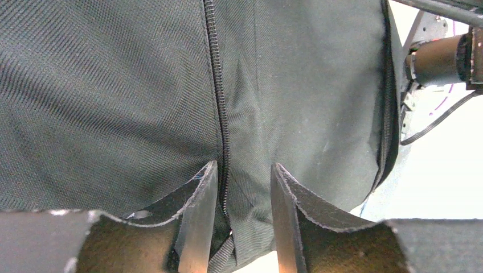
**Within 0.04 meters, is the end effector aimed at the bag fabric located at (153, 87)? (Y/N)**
N

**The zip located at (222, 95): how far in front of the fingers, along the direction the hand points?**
Roughly 0.041 meters

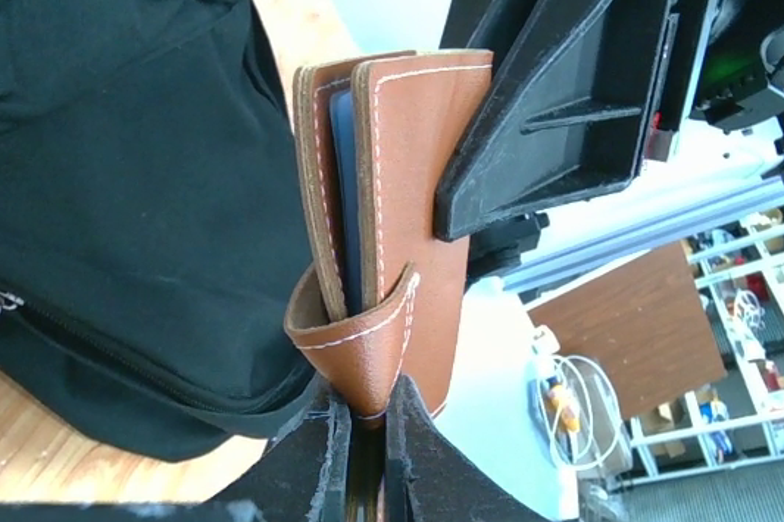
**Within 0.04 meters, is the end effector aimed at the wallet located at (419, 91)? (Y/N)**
N

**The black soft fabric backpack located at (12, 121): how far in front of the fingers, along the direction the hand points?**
Roughly 0.099 meters

